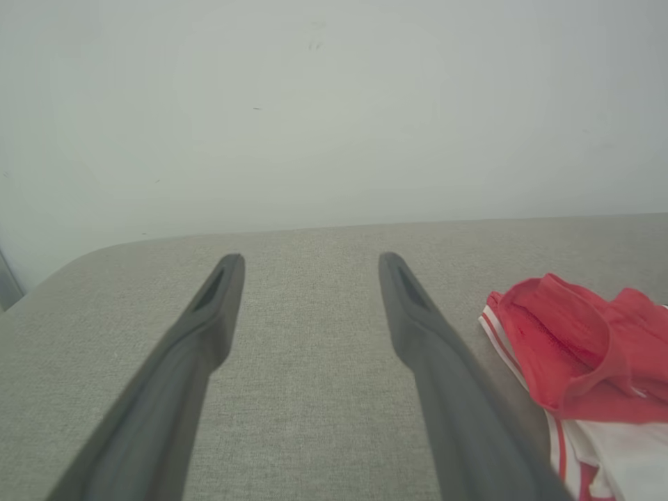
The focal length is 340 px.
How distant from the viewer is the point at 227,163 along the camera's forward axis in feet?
2.08

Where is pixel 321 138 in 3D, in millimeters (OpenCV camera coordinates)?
(-23, -206, 615)

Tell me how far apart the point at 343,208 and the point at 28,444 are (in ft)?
1.84

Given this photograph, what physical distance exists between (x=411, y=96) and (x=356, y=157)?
0.463ft

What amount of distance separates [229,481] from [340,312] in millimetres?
162

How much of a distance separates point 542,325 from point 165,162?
0.65 metres

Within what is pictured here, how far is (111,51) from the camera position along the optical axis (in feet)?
1.75

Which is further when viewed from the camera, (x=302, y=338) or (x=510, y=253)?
(x=510, y=253)

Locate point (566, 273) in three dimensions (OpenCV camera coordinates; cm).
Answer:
(24.9, 2.4, 36.5)

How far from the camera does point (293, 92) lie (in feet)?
1.89

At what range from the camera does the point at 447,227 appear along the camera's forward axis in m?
0.49

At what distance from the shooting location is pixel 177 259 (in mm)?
446

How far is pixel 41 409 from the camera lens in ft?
0.82

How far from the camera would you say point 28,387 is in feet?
0.89

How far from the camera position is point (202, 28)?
1.721 ft

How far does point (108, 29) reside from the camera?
20.40 inches

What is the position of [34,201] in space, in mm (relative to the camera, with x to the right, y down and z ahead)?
(-620, -101, 664)

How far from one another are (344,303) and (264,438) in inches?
5.68

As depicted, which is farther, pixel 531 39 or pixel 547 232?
pixel 531 39

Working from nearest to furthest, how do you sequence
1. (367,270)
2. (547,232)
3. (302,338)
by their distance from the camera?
(302,338) → (367,270) → (547,232)

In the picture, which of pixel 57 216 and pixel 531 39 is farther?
pixel 57 216

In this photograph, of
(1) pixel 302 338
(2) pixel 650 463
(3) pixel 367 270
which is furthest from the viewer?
(3) pixel 367 270

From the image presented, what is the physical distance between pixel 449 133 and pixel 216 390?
22.39 inches
